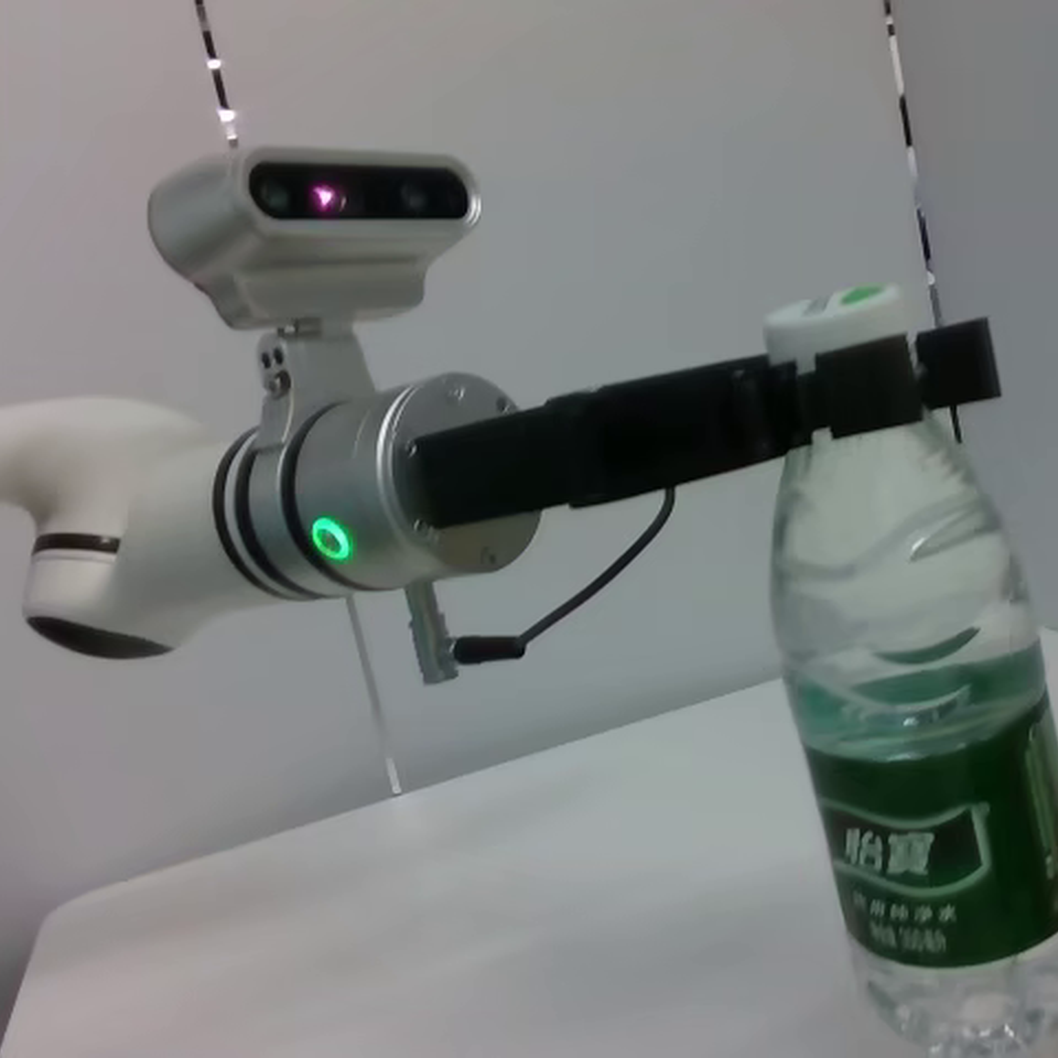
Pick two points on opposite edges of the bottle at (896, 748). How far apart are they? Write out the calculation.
Real size ~ 5.5 cm
Edges: (810, 765), (1050, 719)
Apparent size = sqrt((1050 - 810)**2 + (765 - 719)**2) = 244 px
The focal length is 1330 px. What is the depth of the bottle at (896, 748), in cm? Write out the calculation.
Depth = focal length * real size / apparent size = 1330 * 5.5 / 244 = 30.0 cm
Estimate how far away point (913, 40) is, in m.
0.831
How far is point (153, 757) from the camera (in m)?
0.767
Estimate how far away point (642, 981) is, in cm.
49.6
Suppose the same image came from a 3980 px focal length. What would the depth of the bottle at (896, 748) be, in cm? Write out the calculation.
Depth = focal length * real size / apparent size = 3980 * 5.5 / 244 = 89.7 cm
